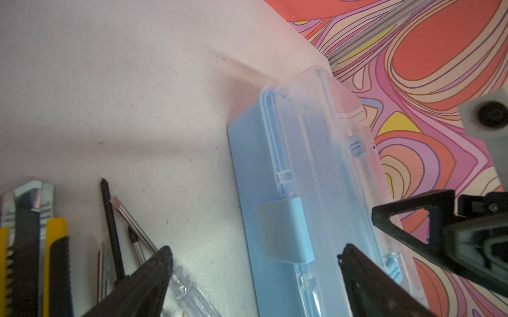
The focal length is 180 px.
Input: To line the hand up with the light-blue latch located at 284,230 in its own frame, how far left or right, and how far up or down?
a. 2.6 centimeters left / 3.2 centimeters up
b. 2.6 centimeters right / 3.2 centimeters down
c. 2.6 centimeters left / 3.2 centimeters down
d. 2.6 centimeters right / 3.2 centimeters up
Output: b
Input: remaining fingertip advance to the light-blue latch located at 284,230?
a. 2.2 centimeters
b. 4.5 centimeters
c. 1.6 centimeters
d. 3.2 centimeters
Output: b
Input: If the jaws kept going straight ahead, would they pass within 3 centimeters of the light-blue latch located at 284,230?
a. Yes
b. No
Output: b
